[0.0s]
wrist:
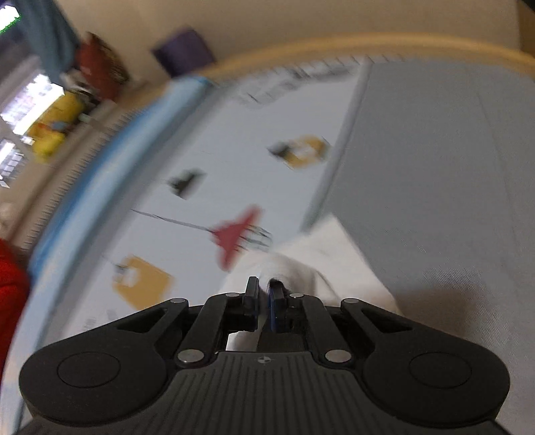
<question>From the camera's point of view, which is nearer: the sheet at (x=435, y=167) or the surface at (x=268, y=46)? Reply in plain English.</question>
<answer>The sheet at (x=435, y=167), by the look of it.</answer>
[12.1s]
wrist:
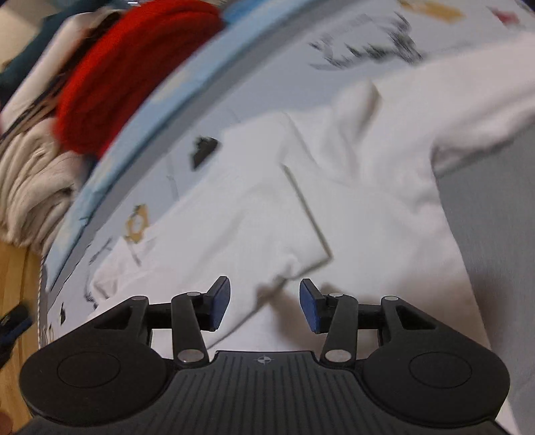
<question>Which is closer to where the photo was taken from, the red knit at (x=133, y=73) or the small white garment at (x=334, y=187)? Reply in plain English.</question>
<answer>The nearer one is the small white garment.</answer>
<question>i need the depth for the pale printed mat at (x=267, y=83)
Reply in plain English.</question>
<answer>I'd say 339 mm.</answer>
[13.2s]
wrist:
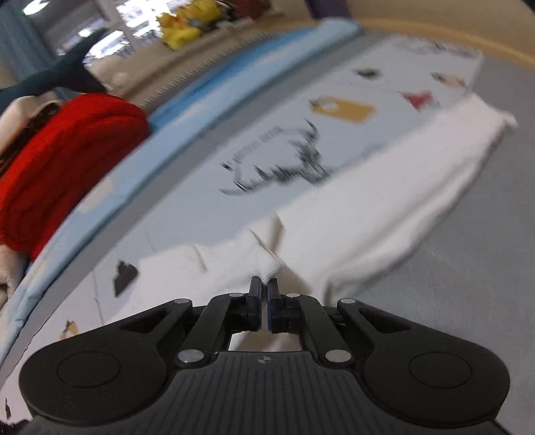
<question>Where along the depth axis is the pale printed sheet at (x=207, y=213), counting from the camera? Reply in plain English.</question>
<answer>It's about 349 mm away.</answer>
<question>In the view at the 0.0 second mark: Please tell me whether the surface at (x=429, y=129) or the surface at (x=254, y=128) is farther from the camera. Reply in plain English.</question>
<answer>The surface at (x=254, y=128) is the more distant one.</answer>
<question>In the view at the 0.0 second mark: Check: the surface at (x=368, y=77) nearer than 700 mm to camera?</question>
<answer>yes</answer>
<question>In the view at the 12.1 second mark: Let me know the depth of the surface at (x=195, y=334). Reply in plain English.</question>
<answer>Looks like 68 mm.</answer>
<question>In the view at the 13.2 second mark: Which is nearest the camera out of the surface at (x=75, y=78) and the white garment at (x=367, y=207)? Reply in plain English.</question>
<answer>The white garment at (x=367, y=207) is in front.</answer>
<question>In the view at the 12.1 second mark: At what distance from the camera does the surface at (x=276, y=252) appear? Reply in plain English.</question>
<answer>Depth: 224 mm.</answer>
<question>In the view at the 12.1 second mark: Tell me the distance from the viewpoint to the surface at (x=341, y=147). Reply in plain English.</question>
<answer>Maybe 234 mm.</answer>
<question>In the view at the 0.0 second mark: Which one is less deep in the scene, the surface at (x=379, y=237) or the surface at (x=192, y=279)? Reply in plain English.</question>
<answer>The surface at (x=379, y=237) is nearer the lens.</answer>
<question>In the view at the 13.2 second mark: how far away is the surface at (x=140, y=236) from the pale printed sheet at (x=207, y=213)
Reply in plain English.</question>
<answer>Approximately 136 mm.</answer>
